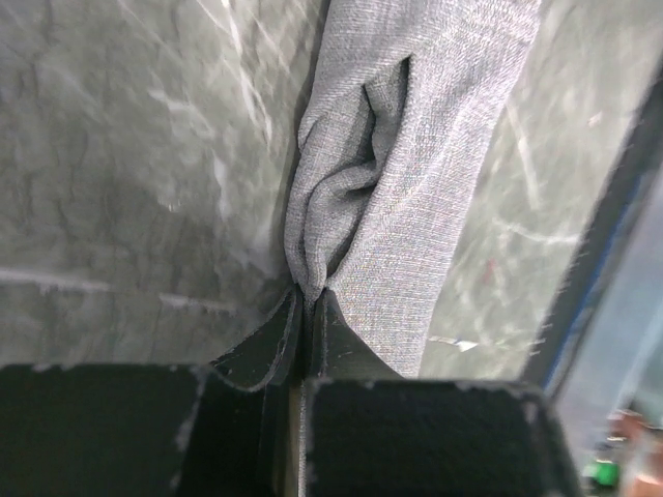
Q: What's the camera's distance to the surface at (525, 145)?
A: 8.9 inches
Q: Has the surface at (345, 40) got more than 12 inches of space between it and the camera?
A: Nope
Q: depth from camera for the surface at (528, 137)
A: 8.9 inches
